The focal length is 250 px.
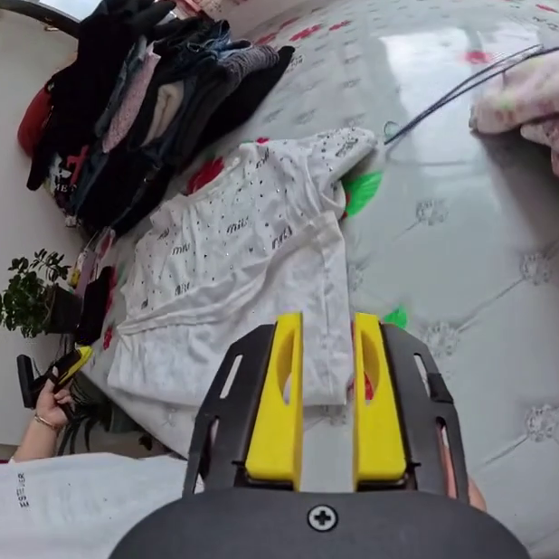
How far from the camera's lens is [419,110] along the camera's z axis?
283mm

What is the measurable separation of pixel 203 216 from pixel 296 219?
25.2 centimetres

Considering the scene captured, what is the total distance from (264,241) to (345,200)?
0.118 metres

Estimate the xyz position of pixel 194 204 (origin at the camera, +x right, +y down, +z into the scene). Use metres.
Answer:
(-0.185, -0.162, 0.529)

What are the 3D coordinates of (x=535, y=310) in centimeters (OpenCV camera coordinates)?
(20.7, 1.6, 13.7)

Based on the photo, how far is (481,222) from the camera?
0.190m

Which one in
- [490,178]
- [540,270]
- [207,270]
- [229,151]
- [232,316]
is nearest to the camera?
[540,270]

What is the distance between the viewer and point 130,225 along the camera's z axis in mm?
779

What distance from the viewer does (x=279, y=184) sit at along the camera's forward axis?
364mm

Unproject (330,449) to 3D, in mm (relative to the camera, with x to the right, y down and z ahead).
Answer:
(44, 156, 196)

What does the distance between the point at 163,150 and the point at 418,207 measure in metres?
0.667

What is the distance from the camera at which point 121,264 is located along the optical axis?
2.400 ft

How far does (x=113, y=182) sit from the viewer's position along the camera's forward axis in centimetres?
64.7

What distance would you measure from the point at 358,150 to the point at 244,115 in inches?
15.93

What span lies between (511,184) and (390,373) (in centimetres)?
25.8

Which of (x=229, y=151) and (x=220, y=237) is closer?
(x=220, y=237)

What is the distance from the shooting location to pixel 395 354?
0.271ft

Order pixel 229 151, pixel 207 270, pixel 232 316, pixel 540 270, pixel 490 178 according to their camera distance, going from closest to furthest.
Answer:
pixel 540 270
pixel 490 178
pixel 232 316
pixel 207 270
pixel 229 151

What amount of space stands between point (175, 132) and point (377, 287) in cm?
65.3

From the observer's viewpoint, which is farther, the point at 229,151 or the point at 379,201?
the point at 229,151

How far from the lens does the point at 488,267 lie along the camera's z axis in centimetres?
17.4

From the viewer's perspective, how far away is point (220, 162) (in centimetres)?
54.5

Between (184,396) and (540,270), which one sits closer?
(540,270)
